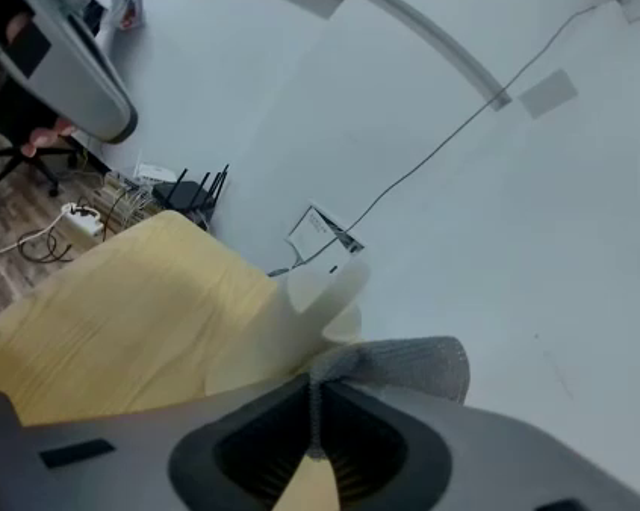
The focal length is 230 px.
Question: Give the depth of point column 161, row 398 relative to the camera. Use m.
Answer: approximately 0.166 meters

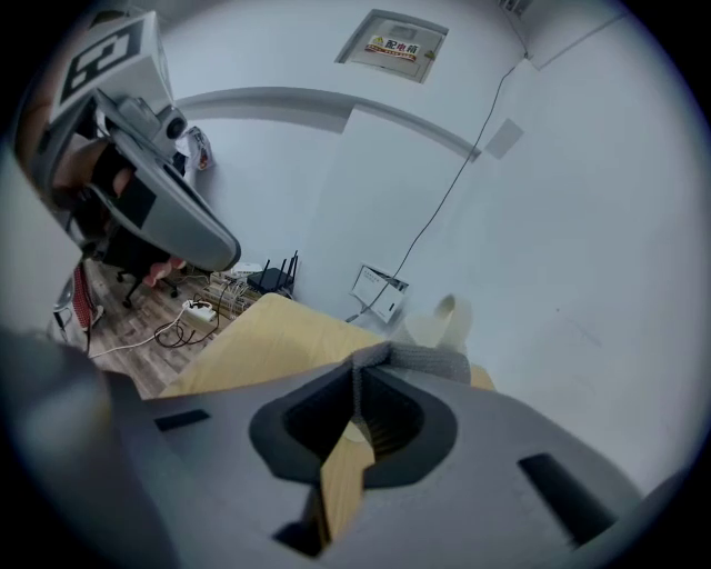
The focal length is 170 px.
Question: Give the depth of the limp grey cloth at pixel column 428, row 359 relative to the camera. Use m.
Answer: approximately 0.100 meters

